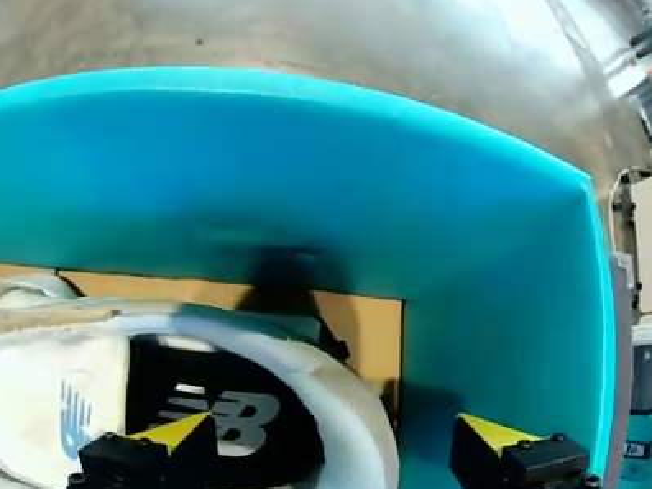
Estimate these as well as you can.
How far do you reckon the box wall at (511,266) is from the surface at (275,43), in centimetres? 145
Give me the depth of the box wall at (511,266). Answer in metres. 0.11
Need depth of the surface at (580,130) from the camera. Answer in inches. 67
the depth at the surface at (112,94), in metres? 0.06
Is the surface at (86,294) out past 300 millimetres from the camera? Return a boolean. false
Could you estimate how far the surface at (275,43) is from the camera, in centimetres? 126
